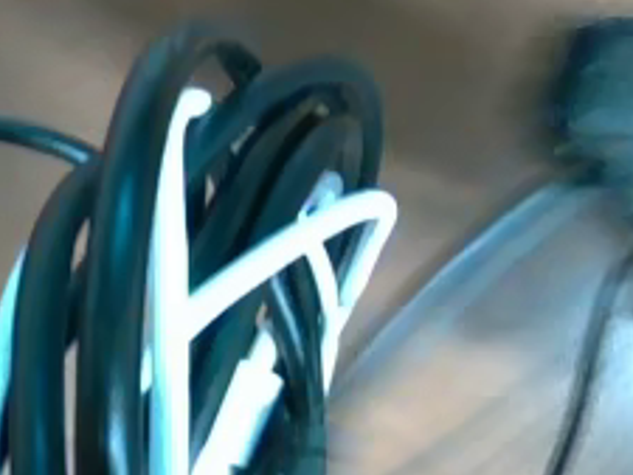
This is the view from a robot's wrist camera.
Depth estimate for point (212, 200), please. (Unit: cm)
It's 11.1 cm away.

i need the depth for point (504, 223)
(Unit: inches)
16.7 in, roughly.

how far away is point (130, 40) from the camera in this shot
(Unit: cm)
Roughly 33.5 cm from the viewpoint.

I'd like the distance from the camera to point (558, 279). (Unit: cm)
Point (558, 279) sits about 43.6 cm away.

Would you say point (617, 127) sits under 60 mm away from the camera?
No

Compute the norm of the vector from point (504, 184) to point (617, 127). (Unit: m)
Somewhere around 0.287 m.

